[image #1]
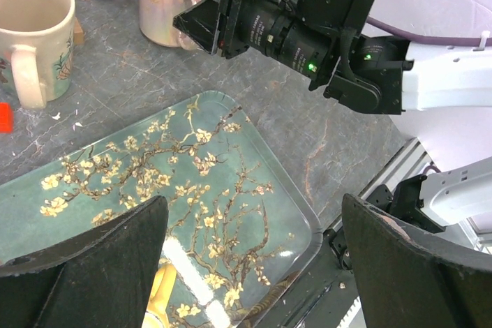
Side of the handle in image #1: left.
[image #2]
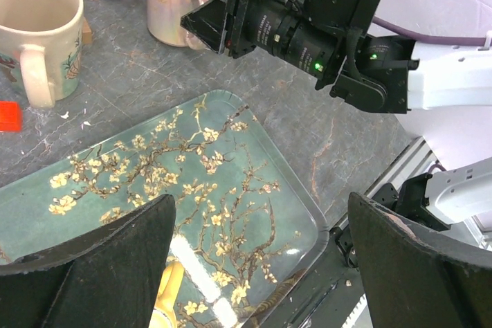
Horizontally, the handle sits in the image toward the left.
